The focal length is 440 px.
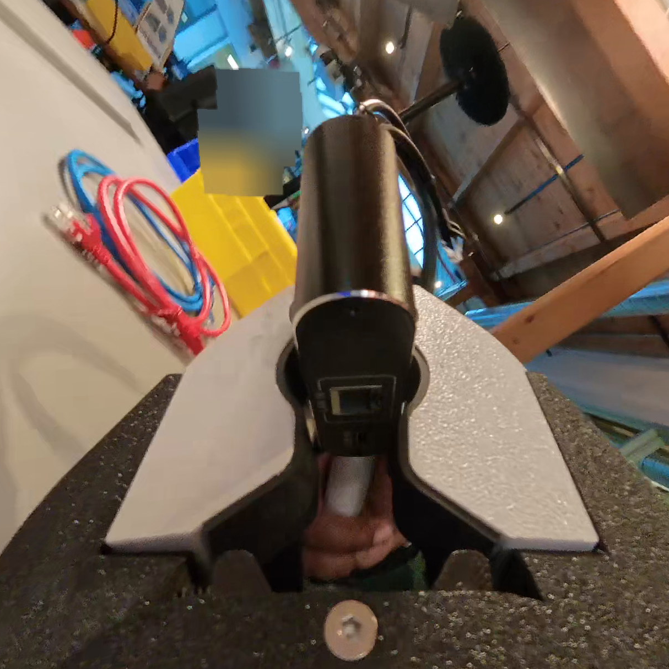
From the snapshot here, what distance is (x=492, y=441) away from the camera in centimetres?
7.7

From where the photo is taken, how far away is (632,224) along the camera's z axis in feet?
10.189

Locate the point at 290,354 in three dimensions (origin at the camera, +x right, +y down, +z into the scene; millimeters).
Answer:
(-10, 4, 100)

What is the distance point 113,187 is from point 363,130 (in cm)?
37.8

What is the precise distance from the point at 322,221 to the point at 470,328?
0.047m

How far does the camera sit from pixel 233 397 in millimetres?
88

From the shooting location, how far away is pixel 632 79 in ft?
6.938

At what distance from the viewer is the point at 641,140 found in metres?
2.094

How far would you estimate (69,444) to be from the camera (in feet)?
0.559

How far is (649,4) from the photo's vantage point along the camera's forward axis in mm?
1926

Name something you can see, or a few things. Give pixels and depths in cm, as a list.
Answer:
- small screen [355,400]: 9.4 cm

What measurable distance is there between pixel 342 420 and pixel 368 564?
15.7cm

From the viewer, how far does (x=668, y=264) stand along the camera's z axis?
1.818 metres

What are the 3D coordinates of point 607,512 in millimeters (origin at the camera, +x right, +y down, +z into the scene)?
(41, 26, 65)

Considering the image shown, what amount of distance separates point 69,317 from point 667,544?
23.8cm
